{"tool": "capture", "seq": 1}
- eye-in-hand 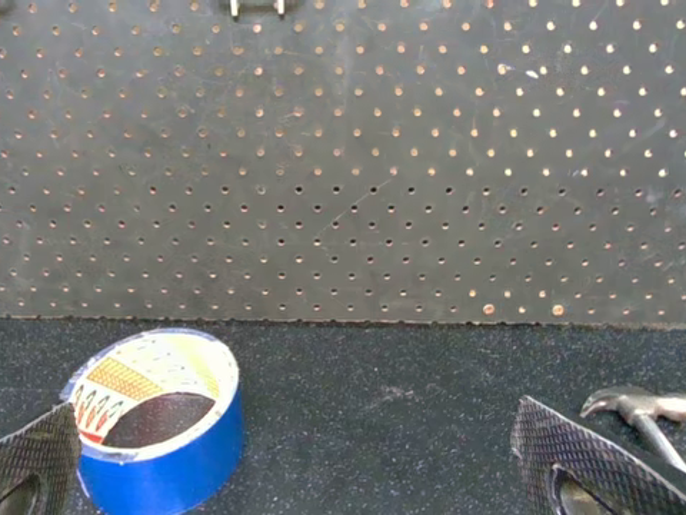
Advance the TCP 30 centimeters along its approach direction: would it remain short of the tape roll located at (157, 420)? nope
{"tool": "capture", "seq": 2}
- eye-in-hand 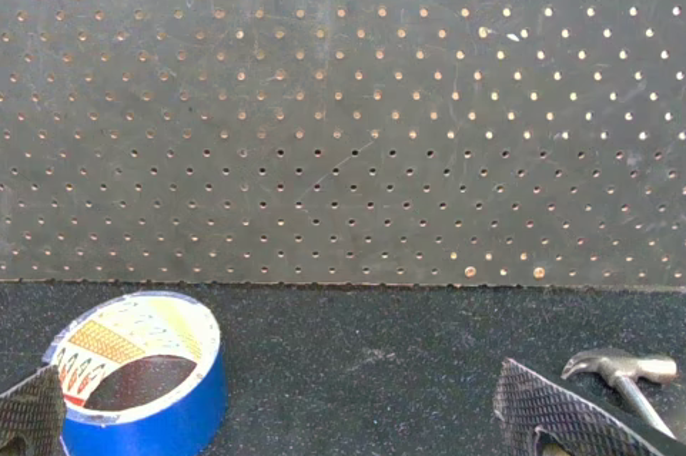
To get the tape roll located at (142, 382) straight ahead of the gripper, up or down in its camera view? down
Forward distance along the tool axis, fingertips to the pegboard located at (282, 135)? about 23.6 centimeters
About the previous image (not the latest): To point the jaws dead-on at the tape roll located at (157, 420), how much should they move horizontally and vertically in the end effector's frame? left: 8.7 centimeters and down: 14.6 centimeters
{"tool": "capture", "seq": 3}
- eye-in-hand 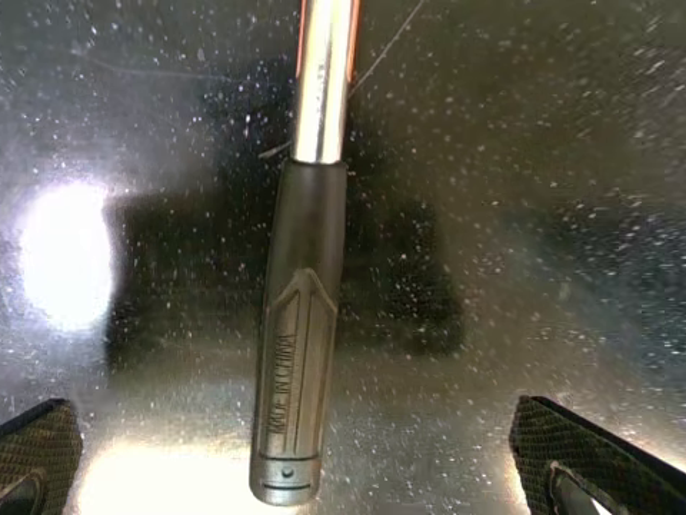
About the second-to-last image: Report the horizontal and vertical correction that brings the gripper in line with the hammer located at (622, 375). right: 19.5 centimeters and down: 12.9 centimeters
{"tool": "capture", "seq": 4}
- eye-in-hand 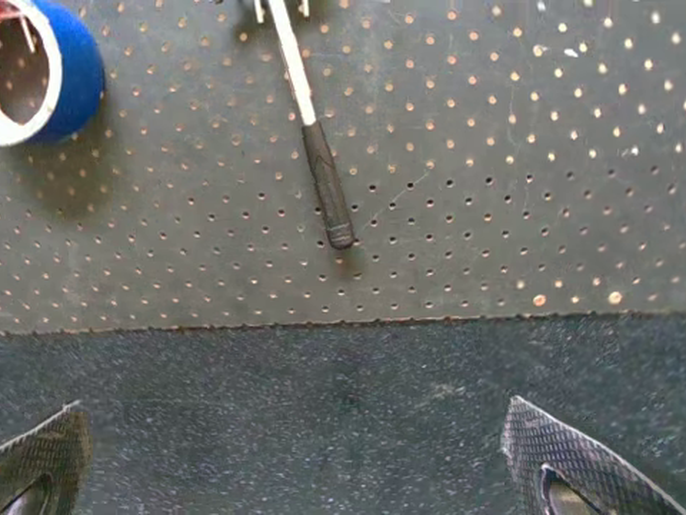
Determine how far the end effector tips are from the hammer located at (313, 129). about 23.2 centimeters
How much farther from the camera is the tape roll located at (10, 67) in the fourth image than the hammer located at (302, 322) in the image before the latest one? 22.0 centimeters
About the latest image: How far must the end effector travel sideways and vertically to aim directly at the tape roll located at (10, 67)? left: 20.0 centimeters and up: 4.0 centimeters
